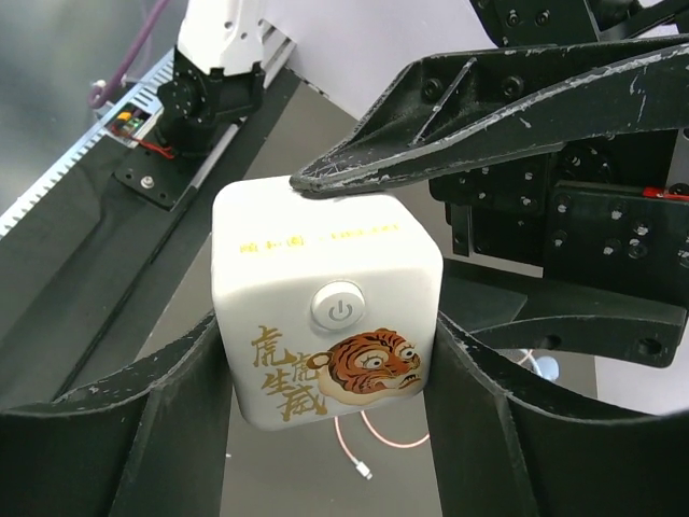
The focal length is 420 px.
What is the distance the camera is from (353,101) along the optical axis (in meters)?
0.770

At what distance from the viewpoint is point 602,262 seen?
155mm

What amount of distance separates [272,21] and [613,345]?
72.9 centimetres

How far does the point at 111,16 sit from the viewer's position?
545 millimetres

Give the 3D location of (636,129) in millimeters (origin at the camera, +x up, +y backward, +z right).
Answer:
(36, -113, 79)

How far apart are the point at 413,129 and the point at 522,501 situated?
0.348 ft

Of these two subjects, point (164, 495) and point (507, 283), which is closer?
point (164, 495)

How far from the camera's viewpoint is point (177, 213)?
477 mm

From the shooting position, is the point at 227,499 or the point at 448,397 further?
the point at 227,499

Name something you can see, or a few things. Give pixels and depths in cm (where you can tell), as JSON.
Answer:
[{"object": "pink cable", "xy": [378, 436]}, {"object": "plug", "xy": [327, 312], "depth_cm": 9.7}]

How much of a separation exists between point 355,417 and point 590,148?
1.352 ft

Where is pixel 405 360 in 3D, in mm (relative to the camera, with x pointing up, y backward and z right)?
(-26, -113, 16)

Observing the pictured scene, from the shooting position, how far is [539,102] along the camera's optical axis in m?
0.111

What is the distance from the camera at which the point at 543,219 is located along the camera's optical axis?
0.560ft

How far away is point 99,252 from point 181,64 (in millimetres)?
201

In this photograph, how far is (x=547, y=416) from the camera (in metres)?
0.061

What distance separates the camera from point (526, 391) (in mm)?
80

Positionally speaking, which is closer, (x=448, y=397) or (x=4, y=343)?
(x=448, y=397)
